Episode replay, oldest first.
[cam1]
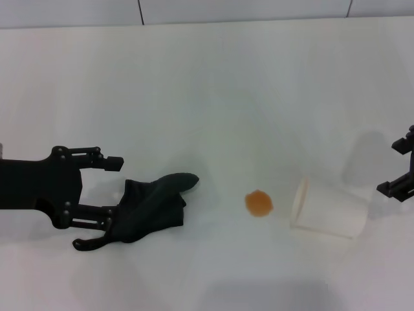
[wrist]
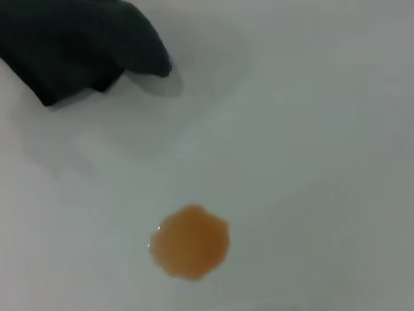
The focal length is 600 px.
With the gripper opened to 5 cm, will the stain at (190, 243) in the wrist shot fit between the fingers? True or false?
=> True.
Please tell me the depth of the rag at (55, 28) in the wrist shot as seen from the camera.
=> Roughly 32.8 cm from the viewpoint.
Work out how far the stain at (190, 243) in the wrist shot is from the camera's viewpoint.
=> Roughly 31.1 cm from the viewpoint.
